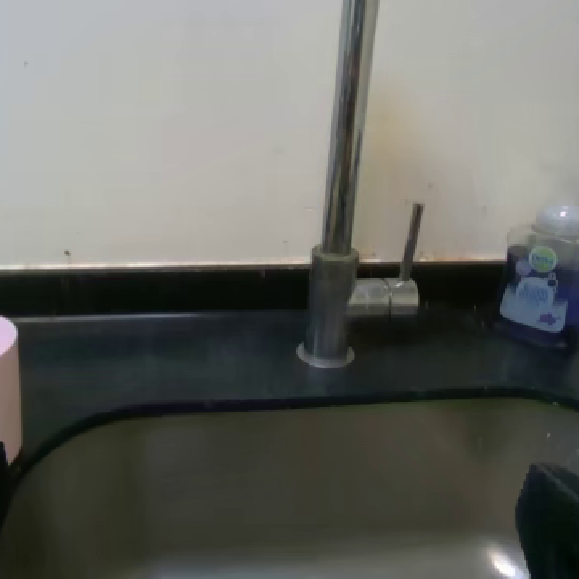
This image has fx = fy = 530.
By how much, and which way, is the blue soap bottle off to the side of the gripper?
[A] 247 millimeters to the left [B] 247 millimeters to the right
B
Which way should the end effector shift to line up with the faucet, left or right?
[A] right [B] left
A
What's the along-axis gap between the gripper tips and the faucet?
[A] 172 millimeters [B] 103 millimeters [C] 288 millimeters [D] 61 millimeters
C
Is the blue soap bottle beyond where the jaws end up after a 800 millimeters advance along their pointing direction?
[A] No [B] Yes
A
